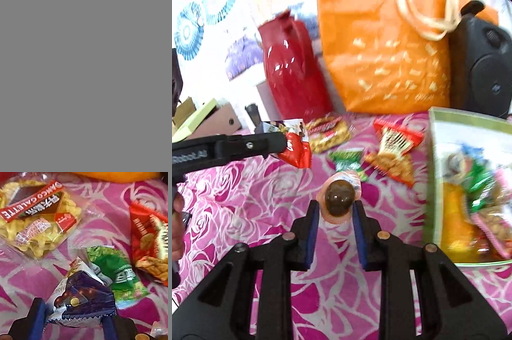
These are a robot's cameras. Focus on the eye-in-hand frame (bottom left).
From where this photo was taken, how far away is the blue-and-silver packet @ <82, 302>?
11 cm
Say whether the spot at pixel <18, 246> is located less than 30 cm from the camera that shot this. Yes or no?
Yes
For my depth test, please say which of the biscuit pack @ <32, 217> and the red snack bag @ <154, 245> is the farther object.
The red snack bag
How far does the green sachet @ <116, 274> lie from the point of view of this shot?
16 cm
How far back from the lens is the spot at pixel <97, 237>?
21 cm
